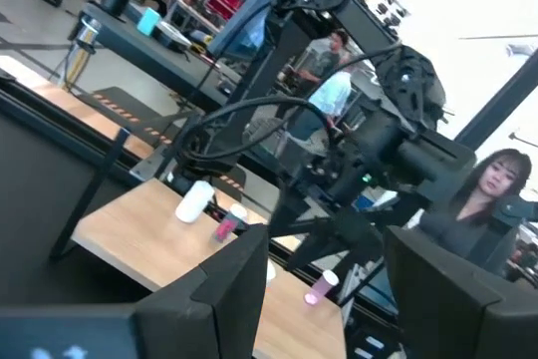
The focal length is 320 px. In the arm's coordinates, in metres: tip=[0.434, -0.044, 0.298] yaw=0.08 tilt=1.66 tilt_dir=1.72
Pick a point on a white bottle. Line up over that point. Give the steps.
White bottle: pixel (198, 195)
Where the gripper would land: below the image
Error right in the image ≈ -0.071 m
Error up in the image ≈ 0.362 m
Image right, in the arm's axes = (cos(yaw), sin(yaw)) = (cos(0.08), sin(0.08)) = (0.997, 0.080)
Image up, in the arm's axes = (-sin(yaw), cos(yaw)) = (-0.080, 0.997)
Move = error right × image right + error up × image up = -0.071 × (0.997, 0.080) + 0.362 × (-0.080, 0.997) = (-0.100, 0.355) m
Target = tip + move = (0.434, -0.044) + (-0.100, 0.355) = (0.334, 0.311) m
Length of the move = √((-0.100)² + 0.355²) = 0.369 m
Lined up before moving (within 0.02 m)? 0.369 ≥ 0.02, so no
